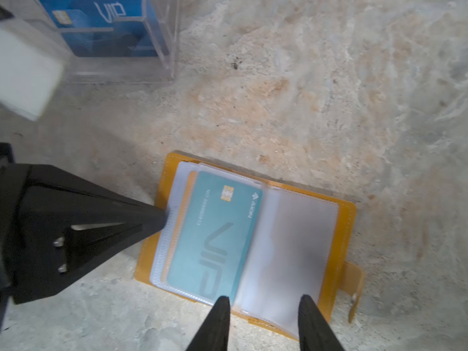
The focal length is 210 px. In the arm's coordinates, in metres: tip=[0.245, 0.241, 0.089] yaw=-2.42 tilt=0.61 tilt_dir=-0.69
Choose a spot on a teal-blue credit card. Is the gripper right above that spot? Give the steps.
Teal-blue credit card: at (218, 227)
Going straight down, the gripper lands at: (268, 269)
Error right in the image ≈ -0.040 m
Error up in the image ≈ 0.031 m
Image right, in the arm's axes = (cos(yaw), sin(yaw)) = (cos(-2.42), sin(-2.42)) = (-0.751, -0.661)
Image up, in the arm's axes = (-sin(yaw), cos(yaw)) = (0.661, -0.751)
Move = error right × image right + error up × image up = -0.040 × (-0.751, -0.661) + 0.031 × (0.661, -0.751) = (0.051, 0.003) m
Goal = tip + move = (0.245, 0.241) + (0.051, 0.003) = (0.296, 0.244) m
Length of the move = √(0.051² + 0.003²) = 0.051 m
Lined up (within 0.02 m)? 0.051 ≥ 0.02, so no
